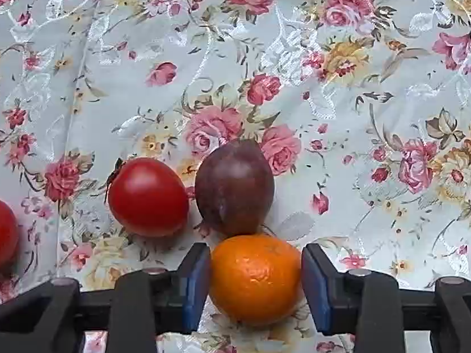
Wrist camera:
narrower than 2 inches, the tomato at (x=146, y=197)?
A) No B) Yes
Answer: B) Yes
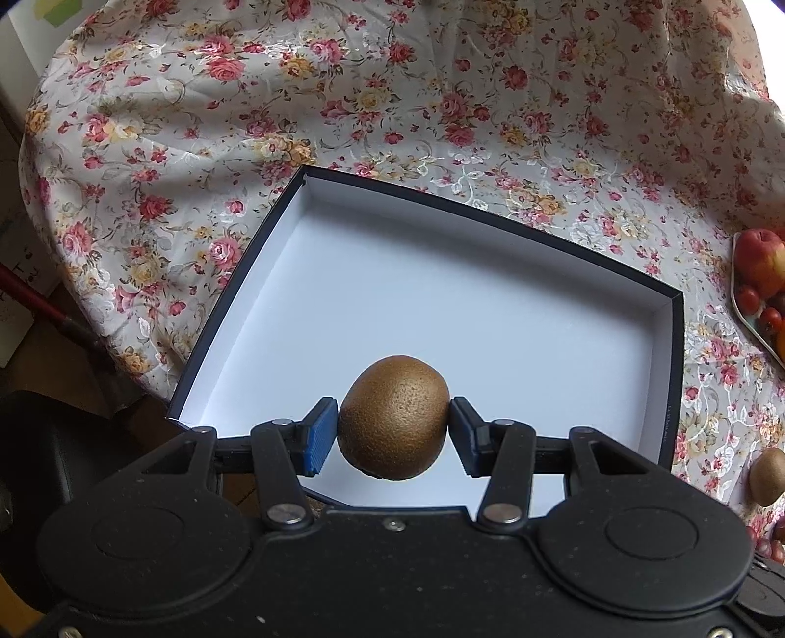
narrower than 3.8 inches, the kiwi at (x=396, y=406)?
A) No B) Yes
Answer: B) Yes
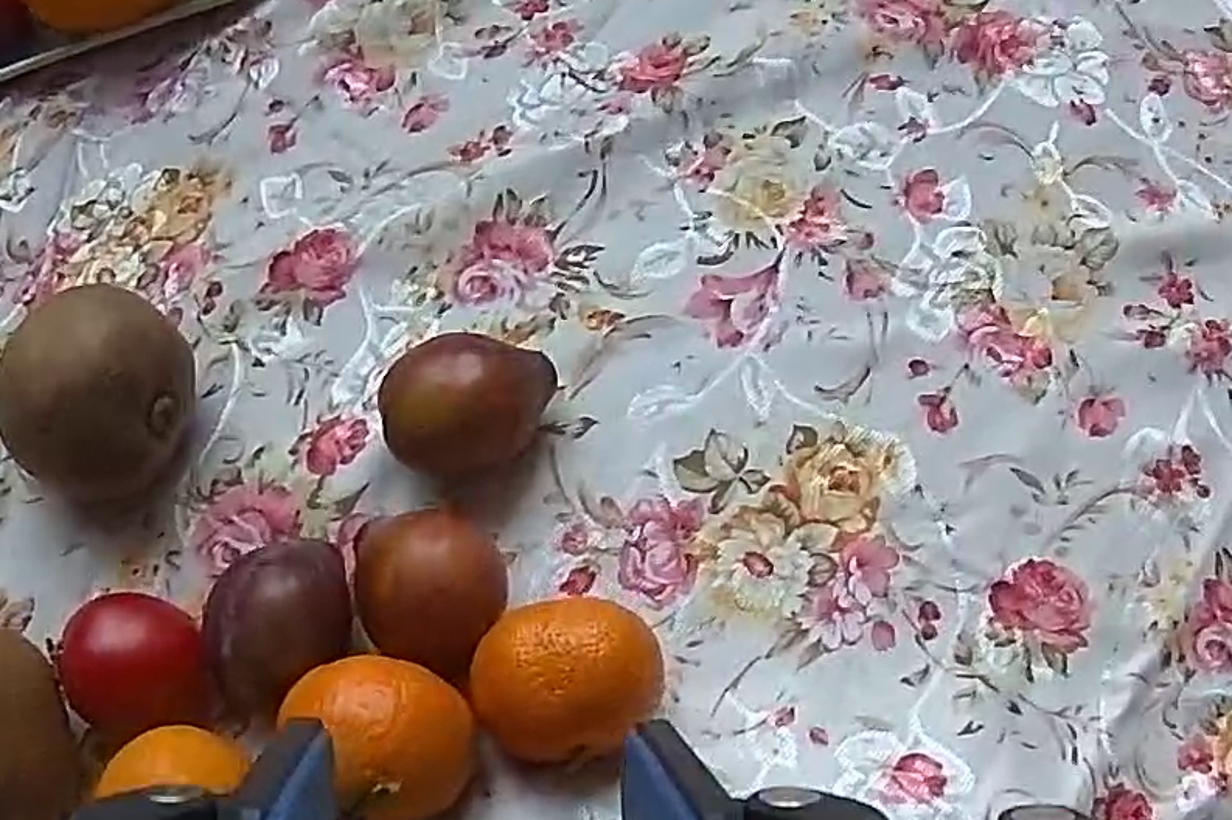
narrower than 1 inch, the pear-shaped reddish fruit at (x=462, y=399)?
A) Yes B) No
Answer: B) No
